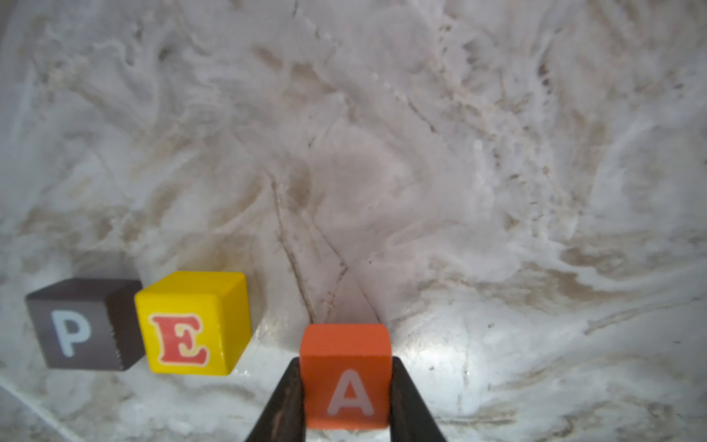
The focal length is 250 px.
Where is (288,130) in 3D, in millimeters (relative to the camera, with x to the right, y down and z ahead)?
(-21, -31, 84)

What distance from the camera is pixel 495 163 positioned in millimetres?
84

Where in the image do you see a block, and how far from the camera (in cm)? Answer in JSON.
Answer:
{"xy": [346, 376], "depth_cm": 8.2}

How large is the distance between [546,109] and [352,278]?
3.29 inches

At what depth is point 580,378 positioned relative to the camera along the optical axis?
10.2cm

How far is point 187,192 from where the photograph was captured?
3.55 inches

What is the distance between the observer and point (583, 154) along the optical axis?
0.08 m

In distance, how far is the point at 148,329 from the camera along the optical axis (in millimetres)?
82

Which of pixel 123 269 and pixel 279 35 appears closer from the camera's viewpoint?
pixel 279 35

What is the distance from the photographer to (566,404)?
0.10 m

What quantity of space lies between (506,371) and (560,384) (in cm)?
2.4

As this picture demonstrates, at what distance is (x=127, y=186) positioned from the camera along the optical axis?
0.09m

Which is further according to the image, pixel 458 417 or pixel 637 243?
pixel 458 417

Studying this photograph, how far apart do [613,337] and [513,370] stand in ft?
0.13

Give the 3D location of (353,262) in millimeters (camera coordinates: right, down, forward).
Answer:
(1, 12, 94)

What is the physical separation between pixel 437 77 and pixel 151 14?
9.1cm

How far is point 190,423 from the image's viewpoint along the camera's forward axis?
0.378 ft
